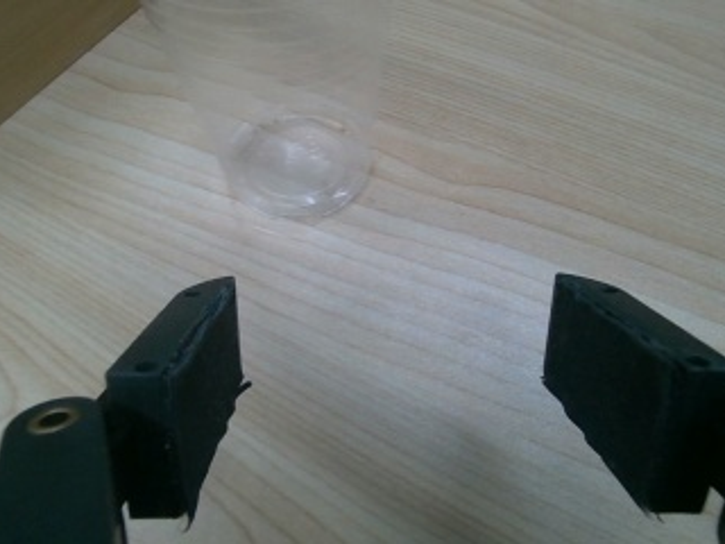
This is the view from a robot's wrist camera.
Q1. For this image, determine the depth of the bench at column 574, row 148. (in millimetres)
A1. It's about 175 mm away.

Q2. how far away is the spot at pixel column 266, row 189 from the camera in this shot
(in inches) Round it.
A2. About 6 in.

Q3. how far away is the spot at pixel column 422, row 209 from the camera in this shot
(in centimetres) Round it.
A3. 16 cm from the camera.

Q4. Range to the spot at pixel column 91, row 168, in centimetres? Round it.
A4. Looks like 17 cm.

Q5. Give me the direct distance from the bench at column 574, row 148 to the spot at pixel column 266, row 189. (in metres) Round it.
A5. That's roughly 0.11 m.

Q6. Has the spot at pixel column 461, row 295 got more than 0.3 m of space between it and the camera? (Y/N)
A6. N

